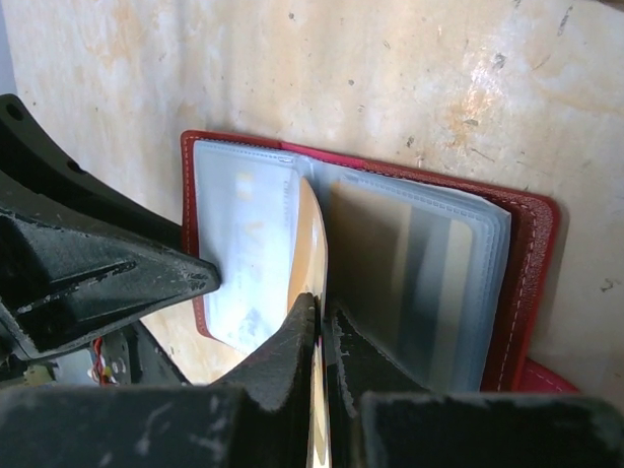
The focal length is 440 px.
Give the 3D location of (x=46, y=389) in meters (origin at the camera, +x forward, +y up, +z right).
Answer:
(0.035, -0.012, -0.021)

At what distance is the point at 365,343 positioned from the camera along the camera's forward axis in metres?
0.097

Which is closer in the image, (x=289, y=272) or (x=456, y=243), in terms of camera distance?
(x=456, y=243)

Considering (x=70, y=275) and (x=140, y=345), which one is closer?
(x=70, y=275)

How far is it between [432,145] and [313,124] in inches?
1.95

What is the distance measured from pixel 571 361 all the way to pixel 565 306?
14mm

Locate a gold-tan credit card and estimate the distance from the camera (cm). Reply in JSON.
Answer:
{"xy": [314, 237], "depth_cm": 14.5}

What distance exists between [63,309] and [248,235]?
8.7 cm

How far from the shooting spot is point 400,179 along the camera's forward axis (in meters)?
0.124

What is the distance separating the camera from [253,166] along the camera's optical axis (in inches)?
6.69

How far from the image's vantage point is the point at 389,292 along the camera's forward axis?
0.132 metres

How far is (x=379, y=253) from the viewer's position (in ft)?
0.435

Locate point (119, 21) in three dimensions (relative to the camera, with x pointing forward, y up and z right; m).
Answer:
(0.263, 0.124, -0.113)

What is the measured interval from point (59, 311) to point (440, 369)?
0.529 ft

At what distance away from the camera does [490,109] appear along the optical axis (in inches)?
4.04

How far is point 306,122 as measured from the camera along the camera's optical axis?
154 millimetres

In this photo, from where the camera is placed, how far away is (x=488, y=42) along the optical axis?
100mm

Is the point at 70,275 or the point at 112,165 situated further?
the point at 112,165
